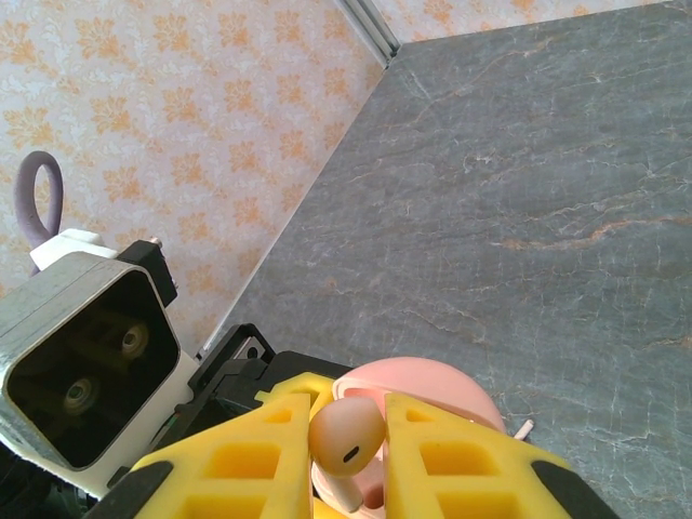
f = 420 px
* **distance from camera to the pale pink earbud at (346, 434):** 0.082 m.
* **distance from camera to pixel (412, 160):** 0.576 m.
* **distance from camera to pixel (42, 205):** 0.554 m.
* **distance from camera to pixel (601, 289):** 0.348 m.
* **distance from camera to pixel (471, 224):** 0.463 m.
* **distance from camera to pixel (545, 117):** 0.470 m.
